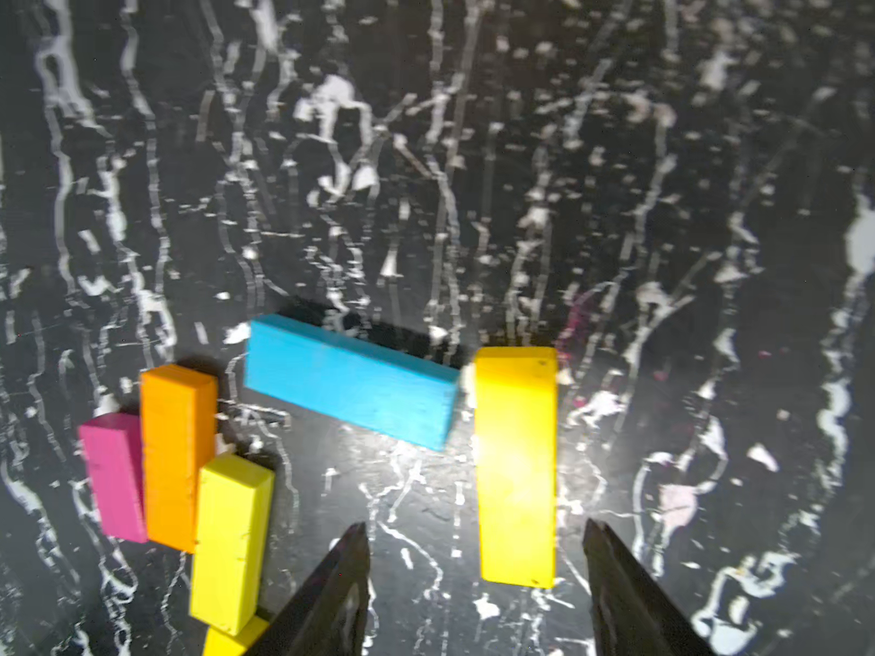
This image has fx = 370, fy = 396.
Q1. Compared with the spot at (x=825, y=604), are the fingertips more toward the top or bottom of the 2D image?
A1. Top

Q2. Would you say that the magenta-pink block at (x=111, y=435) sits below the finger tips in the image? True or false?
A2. False

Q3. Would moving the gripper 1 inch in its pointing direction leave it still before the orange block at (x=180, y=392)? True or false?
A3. True

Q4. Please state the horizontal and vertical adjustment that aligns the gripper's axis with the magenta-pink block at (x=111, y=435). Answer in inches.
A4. left 7.2, down 1.4

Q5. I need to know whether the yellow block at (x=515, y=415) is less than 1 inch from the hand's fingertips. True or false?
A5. False

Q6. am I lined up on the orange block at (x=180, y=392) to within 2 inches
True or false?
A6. False

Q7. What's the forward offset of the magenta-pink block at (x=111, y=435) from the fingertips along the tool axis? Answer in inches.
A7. 3.0

